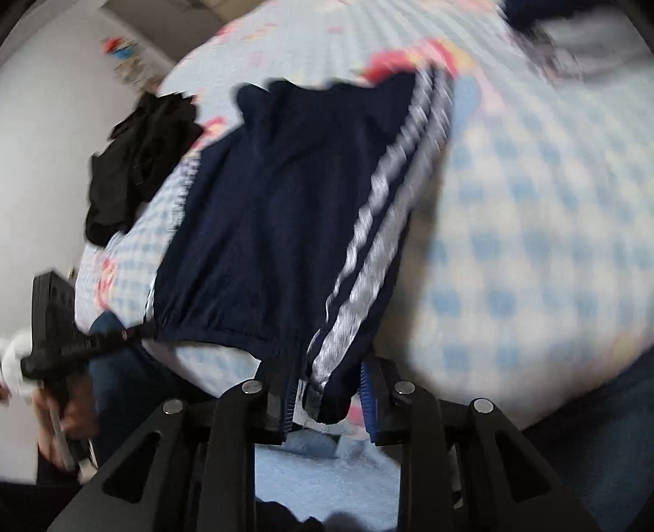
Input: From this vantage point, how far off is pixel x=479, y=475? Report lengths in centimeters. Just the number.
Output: 4.5
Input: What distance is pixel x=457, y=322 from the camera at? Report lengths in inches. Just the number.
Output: 5.0
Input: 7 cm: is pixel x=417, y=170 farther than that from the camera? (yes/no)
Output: yes
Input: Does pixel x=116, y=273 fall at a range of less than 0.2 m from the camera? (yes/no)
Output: no
